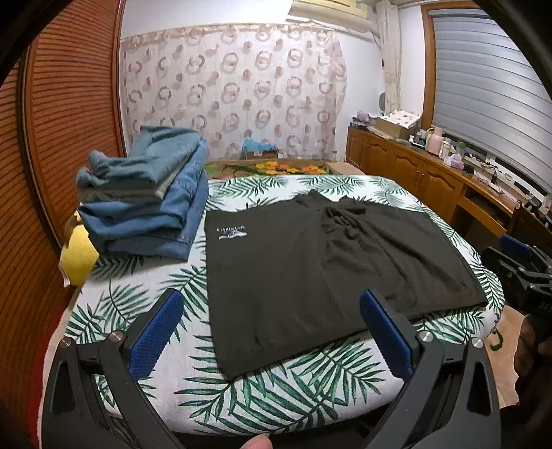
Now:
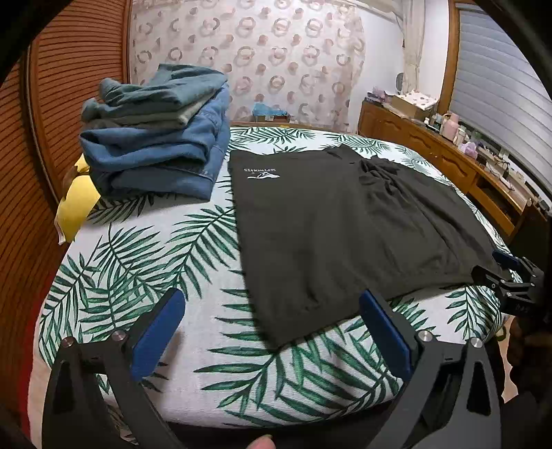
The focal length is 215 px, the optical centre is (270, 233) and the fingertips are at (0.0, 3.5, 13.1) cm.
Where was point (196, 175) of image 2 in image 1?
[175, 240]
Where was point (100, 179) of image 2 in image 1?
[98, 243]
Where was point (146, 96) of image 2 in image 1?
[127, 174]
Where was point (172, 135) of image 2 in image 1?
[152, 207]
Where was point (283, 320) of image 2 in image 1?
[234, 360]
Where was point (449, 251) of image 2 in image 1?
[407, 288]
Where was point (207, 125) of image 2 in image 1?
[180, 196]
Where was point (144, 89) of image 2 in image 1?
[126, 163]
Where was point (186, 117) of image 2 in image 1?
[161, 192]
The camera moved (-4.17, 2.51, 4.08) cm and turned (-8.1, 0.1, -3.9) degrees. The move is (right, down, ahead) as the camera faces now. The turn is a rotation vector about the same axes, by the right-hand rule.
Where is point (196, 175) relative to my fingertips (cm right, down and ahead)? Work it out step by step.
Match in image 1: (175, 240)
Lens distortion: too large to triangulate
Estimated depth ≈ 20.0 cm
Right of the camera ≈ -7.3 cm
Down from the camera ≈ -5.8 cm
From the fingertips = (right, down, depth) - fingertips = (-7.3, -5.8, 20.0) - (0.0, 3.5, 13.1) = (-7.3, -9.3, 6.9) cm
Between the fingers? no
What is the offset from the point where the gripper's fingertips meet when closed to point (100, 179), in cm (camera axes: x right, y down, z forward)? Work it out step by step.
Match in image 1: (98, 243)
Lens distortion: too large to triangulate
Estimated depth ≈ 16.6 cm
Right of the camera ≈ -17.7 cm
Down from the camera ≈ -5.6 cm
From the fingertips = (right, down, depth) - fingertips = (-17.7, -5.6, 16.6) - (0.0, 3.5, 13.1) = (-17.7, -9.1, 3.5) cm
Between the fingers? no
